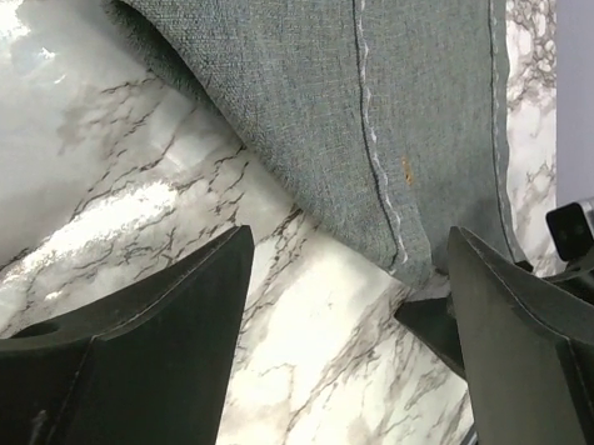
forward gripper travel left to the cloth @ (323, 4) = 13.2 centimeters.
lateral gap from the jaws to the cloth = Left 1.6 centimeters.
